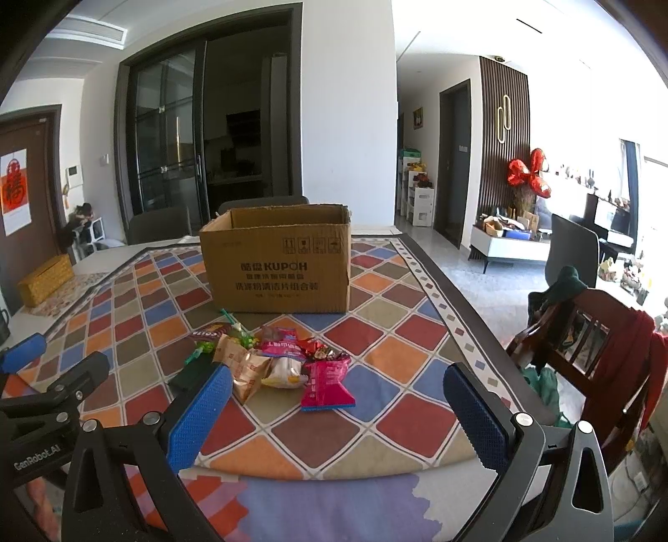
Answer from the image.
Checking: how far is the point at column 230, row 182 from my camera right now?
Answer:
3.244 meters
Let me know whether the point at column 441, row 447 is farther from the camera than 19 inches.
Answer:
Nope
